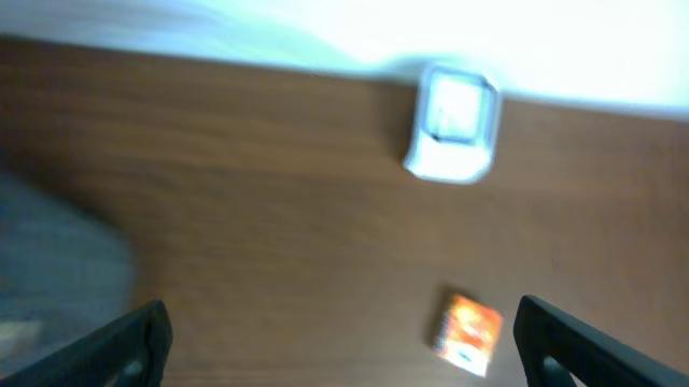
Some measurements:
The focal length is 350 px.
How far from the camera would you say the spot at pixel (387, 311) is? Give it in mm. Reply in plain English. The distance from the camera to the spot at pixel (387, 311) is 436 millimeters.
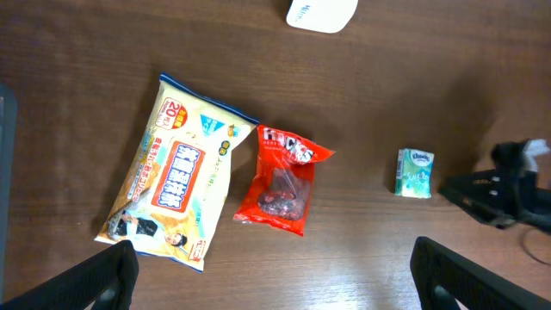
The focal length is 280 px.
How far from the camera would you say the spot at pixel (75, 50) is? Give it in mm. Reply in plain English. The distance from the camera to the spot at pixel (75, 50) is 351 millimeters.
